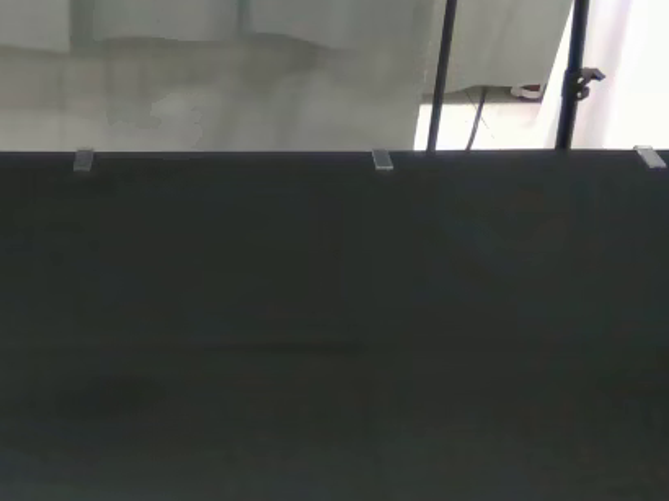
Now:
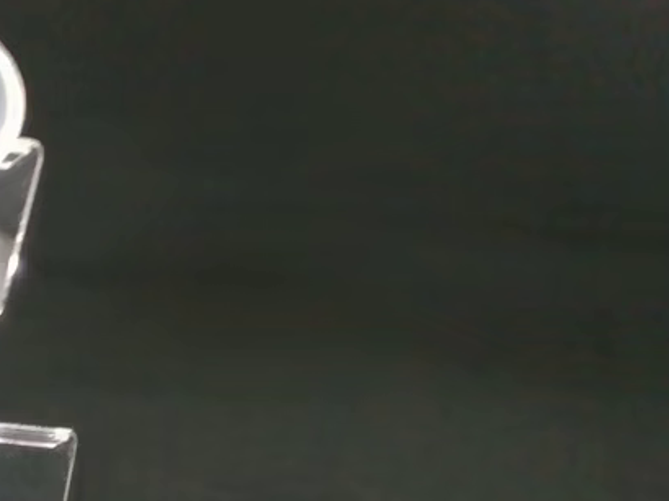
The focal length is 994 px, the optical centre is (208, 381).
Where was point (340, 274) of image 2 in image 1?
[182, 389]
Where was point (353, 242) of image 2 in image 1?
[191, 367]
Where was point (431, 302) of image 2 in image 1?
[247, 400]
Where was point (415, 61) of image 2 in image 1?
[233, 245]
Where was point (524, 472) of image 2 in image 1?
out of view
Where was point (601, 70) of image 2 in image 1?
[367, 240]
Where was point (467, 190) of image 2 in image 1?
[272, 326]
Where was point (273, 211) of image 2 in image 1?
[132, 352]
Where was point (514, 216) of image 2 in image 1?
[305, 340]
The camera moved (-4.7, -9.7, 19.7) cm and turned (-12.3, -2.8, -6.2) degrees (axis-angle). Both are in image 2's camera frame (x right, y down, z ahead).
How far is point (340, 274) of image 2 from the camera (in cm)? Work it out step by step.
In image 1: (182, 389)
Lens distortion: small
Corrected for the turn = (182, 389) rotated by (12.3, 2.8, 6.2) degrees = (242, 173)
Shift in y = 173 - 274 = -101 px
Pixels from centre = 173 - 381 = -208 px
Depth = (focal length * move down - pixels from centre * move ahead) / shift = (994 * (-9.7) - (-208) * 19.7) / (-101) = (-9641.8 - (-4097.6)) / (-101) = -5544.2 / (-101) = 54.9 cm
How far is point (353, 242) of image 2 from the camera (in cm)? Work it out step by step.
In image 1: (191, 367)
Lens distortion: small
Corrected for the turn = (191, 367) rotated by (12.3, 2.8, 6.2) degrees = (253, 151)
Shift in x = 253 - 353 = -100 px
Pixels from centre = 253 - 208 = 45 px
Depth = (focal length * move right - pixels from centre * move ahead) / shift = (994 * (-4.7) - 45 * 19.7) / (-100) = (-4671.8 - 886.5) / (-100) = -5558.3 / (-100) = 55.6 cm
